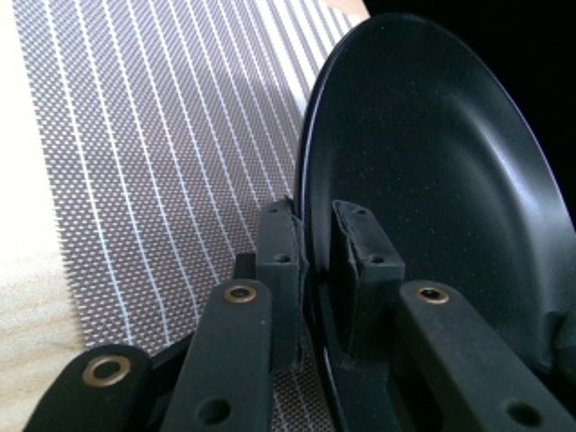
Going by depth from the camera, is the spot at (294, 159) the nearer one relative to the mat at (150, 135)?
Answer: nope
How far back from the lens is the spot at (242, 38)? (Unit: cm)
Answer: 23.9cm
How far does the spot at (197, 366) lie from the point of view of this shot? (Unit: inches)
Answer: 2.1in
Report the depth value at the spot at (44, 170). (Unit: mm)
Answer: 128mm
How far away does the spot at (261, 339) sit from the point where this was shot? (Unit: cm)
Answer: 6.0cm
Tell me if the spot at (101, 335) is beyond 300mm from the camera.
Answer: nope
